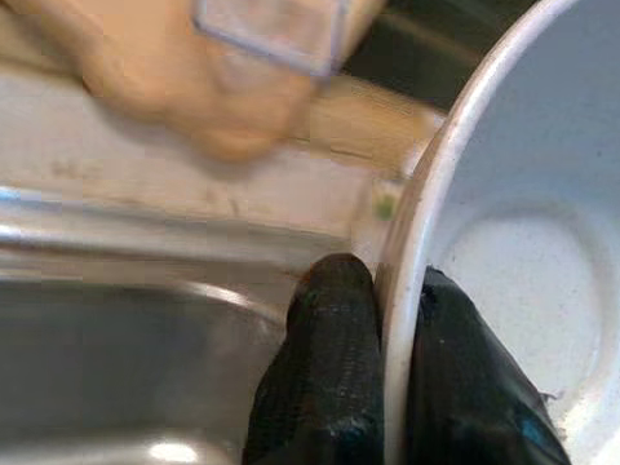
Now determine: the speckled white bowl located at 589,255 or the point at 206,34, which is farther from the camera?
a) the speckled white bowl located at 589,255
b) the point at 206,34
b) the point at 206,34
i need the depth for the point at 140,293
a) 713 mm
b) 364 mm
b) 364 mm
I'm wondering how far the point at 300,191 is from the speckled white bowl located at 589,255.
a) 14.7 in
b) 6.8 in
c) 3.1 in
a) 14.7 in
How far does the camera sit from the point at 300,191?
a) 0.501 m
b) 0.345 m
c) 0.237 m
a) 0.501 m
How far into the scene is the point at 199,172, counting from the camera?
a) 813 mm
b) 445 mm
b) 445 mm
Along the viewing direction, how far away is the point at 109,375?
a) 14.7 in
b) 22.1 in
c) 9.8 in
a) 14.7 in
